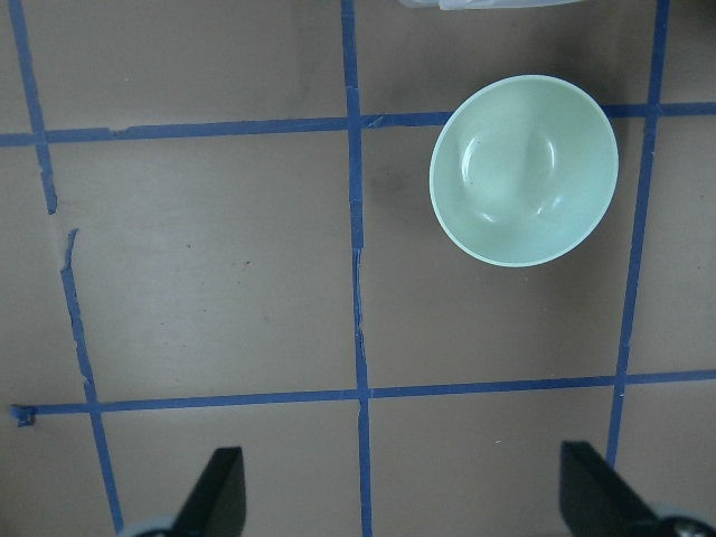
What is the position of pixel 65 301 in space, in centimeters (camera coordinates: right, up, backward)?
(-25.5, -2.8, -44.9)

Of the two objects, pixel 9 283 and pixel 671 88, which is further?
pixel 9 283

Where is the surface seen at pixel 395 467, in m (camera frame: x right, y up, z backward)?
(0.034, -0.194, -0.508)

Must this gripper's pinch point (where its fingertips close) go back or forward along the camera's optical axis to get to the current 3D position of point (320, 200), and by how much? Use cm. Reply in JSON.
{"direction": "forward", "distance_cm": 26.9}

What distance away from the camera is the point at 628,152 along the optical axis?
425mm

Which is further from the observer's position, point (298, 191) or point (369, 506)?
point (369, 506)

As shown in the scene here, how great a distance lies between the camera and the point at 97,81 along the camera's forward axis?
1.303 ft

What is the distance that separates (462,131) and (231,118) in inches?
7.10

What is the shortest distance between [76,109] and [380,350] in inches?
12.51

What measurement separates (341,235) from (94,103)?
0.715 feet

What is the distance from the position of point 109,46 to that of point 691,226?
1.622 ft

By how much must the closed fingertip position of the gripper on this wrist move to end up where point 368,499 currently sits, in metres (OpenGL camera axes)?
(-0.004, -0.173, -0.358)

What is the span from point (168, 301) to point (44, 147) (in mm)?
156

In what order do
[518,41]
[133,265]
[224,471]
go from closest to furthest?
[224,471]
[518,41]
[133,265]

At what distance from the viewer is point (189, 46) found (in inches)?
15.43

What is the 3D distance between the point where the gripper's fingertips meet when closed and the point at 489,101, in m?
0.294

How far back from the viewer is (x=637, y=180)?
1.417 feet

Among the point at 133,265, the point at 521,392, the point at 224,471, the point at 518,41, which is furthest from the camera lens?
the point at 521,392

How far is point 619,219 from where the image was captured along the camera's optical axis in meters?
0.442

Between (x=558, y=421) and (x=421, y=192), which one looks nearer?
(x=421, y=192)

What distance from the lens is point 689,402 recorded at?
496mm

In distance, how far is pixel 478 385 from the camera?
48.4cm

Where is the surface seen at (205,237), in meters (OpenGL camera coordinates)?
(-0.130, 0.026, -0.436)

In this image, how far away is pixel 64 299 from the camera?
44.8cm

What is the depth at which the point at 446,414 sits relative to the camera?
49.2 cm

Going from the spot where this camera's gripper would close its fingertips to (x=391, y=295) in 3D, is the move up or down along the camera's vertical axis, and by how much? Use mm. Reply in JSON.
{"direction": "up", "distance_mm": 34}

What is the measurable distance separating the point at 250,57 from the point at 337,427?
1.091ft
